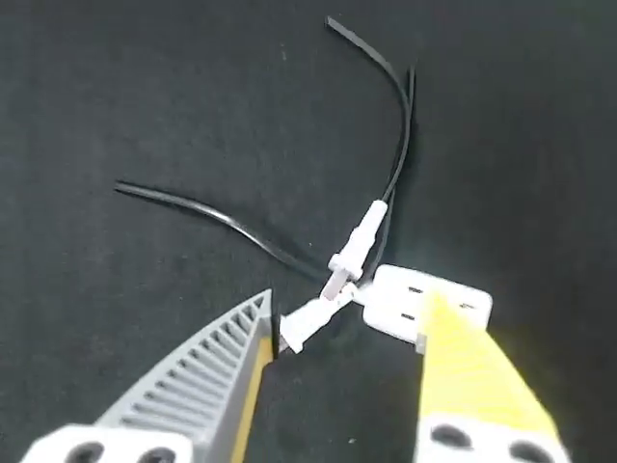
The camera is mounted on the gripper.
From point (495, 211), how far is point (157, 304) in mm? A rough figure will do. Say it as you would aloud.
=> One hundred sixty-four millimetres.
When you look at this picture and think about how far things are from the camera, which would you say is nearer, point (14, 285) or point (447, 38)?
=> Point (14, 285).
How far is point (284, 49) from where the picture was taken in mm? A rough figure will do. Say it as you would aloud.
=> Two hundred twenty-eight millimetres.
Measure the straight-line distance from point (464, 352) to point (14, 285). Give it in mm. A rough figure will do. Say it as you would aloud.
=> One hundred ninety-three millimetres.
